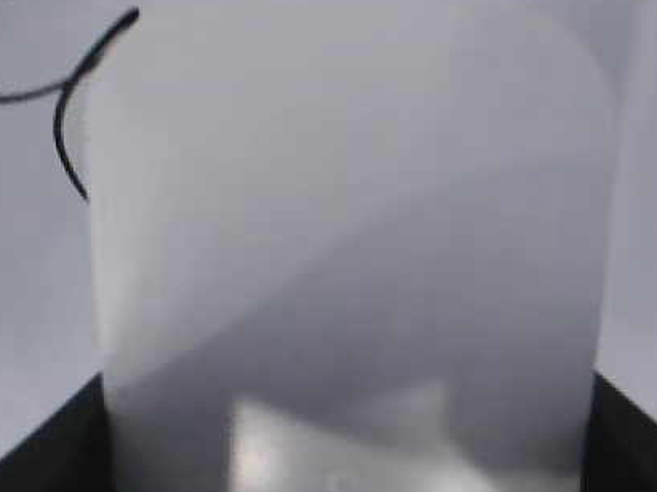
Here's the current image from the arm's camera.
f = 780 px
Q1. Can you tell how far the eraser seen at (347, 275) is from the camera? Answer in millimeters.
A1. 94 mm

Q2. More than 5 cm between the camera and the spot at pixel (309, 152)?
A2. Yes

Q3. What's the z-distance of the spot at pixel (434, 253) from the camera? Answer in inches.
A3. 3.7 in

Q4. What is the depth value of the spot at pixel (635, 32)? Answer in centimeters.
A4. 22.0 cm

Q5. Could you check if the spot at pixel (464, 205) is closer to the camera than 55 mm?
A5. No

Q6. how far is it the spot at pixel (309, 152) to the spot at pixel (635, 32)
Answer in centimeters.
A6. 16.5 cm

